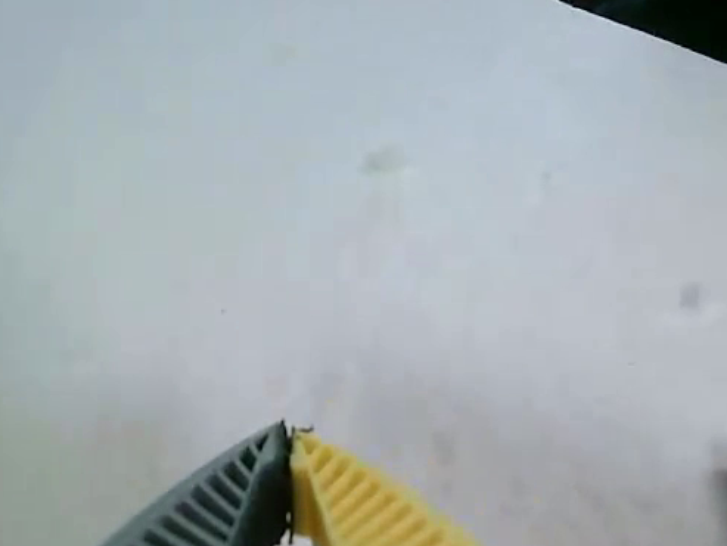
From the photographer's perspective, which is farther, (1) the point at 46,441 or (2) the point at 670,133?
(2) the point at 670,133

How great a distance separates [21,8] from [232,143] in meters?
0.148

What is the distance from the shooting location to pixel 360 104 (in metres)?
0.328

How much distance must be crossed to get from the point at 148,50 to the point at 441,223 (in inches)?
6.84

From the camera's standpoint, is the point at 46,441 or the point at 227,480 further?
the point at 46,441

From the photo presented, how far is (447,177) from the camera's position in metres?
0.300

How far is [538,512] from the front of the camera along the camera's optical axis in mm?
201

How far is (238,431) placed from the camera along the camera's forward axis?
0.205 meters

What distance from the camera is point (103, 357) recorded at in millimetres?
215

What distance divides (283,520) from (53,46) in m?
0.292

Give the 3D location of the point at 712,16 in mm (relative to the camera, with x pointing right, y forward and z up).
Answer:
(289, 576, 211)

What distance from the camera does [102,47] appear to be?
328mm

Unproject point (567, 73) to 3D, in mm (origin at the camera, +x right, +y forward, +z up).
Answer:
(110, 372, 108)

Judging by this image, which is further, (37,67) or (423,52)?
(423,52)

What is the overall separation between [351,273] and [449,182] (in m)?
0.073

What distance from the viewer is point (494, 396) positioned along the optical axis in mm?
227

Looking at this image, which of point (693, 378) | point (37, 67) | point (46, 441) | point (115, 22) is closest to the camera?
point (46, 441)

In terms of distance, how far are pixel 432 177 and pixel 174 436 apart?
161 millimetres

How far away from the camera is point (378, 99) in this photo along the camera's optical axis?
1.089 feet

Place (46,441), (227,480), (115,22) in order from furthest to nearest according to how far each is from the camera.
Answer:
(115,22) > (46,441) > (227,480)

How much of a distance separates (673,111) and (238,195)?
9.26 inches

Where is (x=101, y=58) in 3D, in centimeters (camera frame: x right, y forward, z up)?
(-12.7, 32.3, 10.3)

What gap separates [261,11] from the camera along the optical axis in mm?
371
